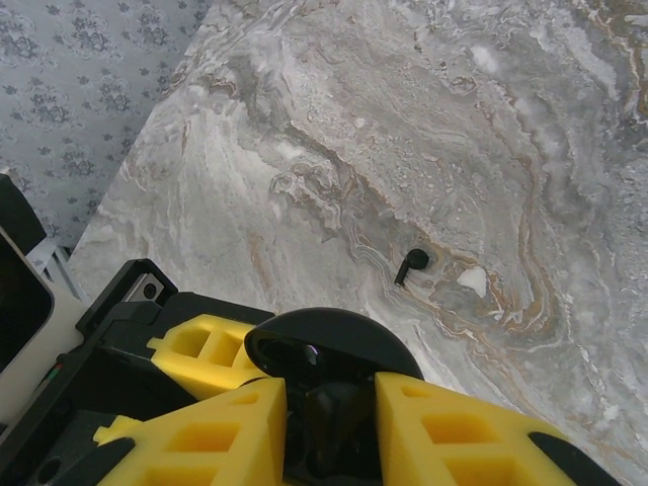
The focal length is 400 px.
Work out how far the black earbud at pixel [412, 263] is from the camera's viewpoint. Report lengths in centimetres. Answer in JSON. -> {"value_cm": 29.5}
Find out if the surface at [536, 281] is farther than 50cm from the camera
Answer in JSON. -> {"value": false}
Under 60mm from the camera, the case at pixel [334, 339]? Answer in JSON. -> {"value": false}
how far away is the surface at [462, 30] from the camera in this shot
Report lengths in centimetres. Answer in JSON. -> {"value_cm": 33.3}
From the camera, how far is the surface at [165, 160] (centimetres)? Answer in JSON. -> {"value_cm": 52.7}
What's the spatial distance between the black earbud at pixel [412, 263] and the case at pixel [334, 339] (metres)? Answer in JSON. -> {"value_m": 0.211}
